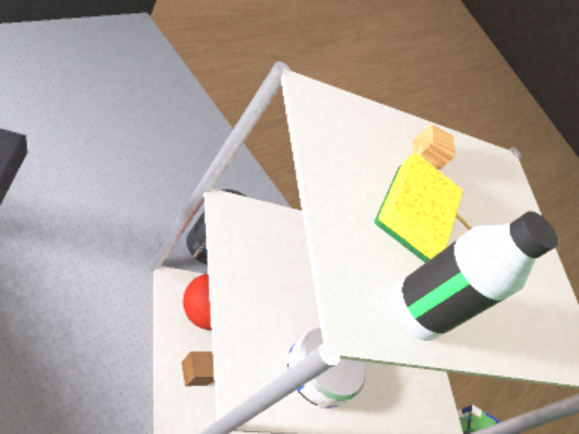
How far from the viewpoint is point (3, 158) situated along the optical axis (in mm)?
471

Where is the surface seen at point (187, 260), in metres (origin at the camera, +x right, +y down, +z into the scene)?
(-0.159, 0.068, 0.886)

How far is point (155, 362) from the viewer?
75.3 cm

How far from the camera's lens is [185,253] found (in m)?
0.893

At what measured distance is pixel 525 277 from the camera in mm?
415

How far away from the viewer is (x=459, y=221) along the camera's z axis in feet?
1.948

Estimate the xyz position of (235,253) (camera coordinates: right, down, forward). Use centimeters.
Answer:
(-6.4, 4.3, 67.9)

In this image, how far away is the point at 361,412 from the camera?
640 millimetres

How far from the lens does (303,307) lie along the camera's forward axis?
26.97 inches

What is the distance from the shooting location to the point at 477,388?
83.26 inches

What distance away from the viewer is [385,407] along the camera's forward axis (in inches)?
26.04

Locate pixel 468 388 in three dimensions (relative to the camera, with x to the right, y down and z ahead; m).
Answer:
(0.647, 0.622, 2.091)
